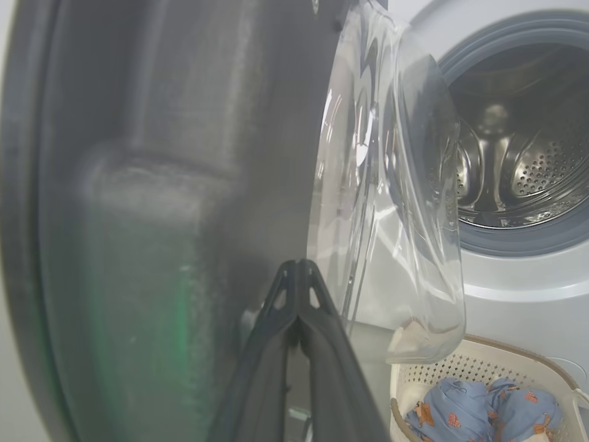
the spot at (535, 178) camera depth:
25.5 inches
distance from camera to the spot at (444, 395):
19.2 inches
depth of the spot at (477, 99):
24.5 inches
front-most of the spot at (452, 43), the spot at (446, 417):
the spot at (452, 43)
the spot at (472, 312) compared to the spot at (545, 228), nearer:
the spot at (545, 228)
